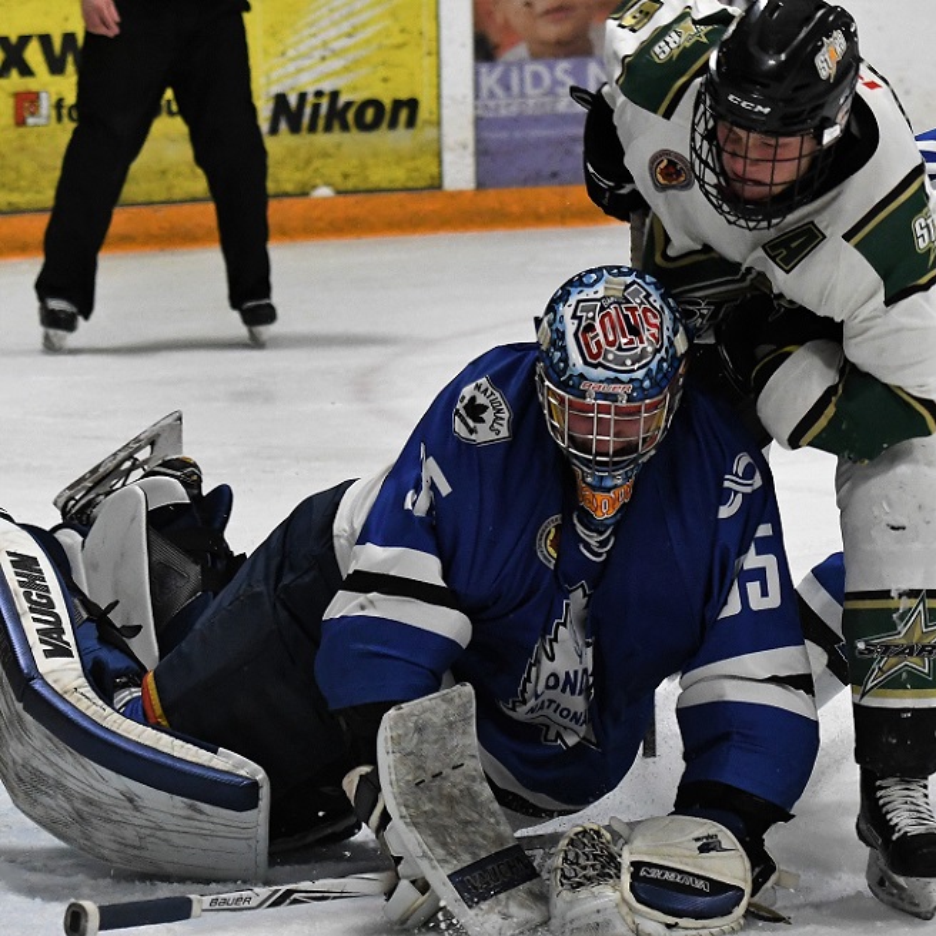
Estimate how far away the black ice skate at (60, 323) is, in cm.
1460.0
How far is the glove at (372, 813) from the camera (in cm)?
627.0
